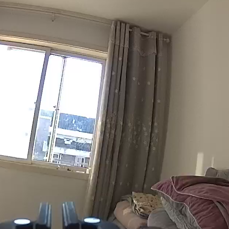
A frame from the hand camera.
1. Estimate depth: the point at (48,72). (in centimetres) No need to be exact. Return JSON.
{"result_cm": 289}
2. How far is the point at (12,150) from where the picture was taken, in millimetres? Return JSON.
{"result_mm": 2616}
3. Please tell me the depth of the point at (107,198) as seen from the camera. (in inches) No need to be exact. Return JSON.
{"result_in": 100}
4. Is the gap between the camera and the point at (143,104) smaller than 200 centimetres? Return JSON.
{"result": false}
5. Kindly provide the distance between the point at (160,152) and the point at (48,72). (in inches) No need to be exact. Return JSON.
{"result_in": 57}
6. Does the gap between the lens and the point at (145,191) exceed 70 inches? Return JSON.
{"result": true}
